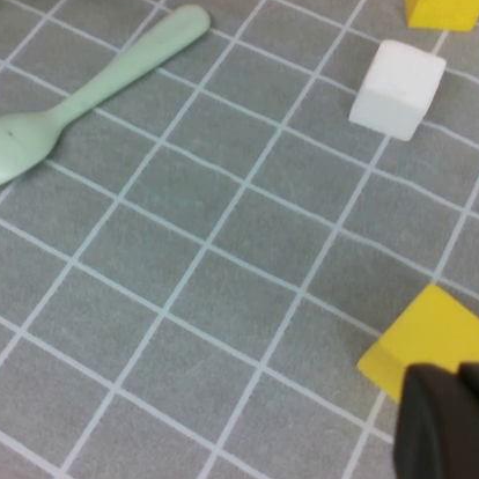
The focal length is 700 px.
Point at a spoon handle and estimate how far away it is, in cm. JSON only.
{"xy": [189, 21], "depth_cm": 37.2}
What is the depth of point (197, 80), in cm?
36.5
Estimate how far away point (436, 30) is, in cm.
38.3
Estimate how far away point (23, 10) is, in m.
0.385
